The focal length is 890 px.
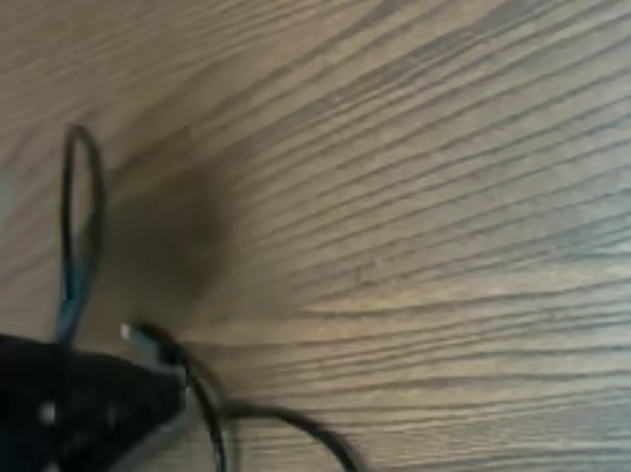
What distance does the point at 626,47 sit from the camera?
311 mm

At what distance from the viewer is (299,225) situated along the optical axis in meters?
0.40

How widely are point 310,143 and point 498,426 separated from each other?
147mm

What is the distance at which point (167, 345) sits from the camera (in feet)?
1.48

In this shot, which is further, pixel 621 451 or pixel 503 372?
pixel 503 372

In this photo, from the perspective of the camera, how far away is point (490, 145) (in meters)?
0.35

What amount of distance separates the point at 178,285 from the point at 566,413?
20.1cm

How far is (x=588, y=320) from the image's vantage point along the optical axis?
324 mm

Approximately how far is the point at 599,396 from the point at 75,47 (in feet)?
1.04

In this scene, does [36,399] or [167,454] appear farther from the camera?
[167,454]

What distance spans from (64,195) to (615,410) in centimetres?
30.6

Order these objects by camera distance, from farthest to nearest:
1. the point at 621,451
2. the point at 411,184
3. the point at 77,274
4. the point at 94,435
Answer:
the point at 77,274 > the point at 411,184 > the point at 94,435 > the point at 621,451

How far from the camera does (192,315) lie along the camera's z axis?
441mm

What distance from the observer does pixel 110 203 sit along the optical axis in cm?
47.1

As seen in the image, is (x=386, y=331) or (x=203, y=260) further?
(x=203, y=260)

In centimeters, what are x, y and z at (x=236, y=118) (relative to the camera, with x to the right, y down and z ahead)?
(-3.4, -5.4, 42.1)

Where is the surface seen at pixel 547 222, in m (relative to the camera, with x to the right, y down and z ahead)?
(0.090, -0.005, 0.333)

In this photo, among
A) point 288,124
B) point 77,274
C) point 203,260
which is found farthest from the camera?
point 77,274

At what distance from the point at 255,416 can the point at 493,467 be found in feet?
0.40

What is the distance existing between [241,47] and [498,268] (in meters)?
0.16

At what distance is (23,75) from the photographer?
50.6cm

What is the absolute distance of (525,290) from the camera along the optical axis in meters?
0.34

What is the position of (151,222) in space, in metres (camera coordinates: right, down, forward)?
(-0.077, -0.007, 0.454)
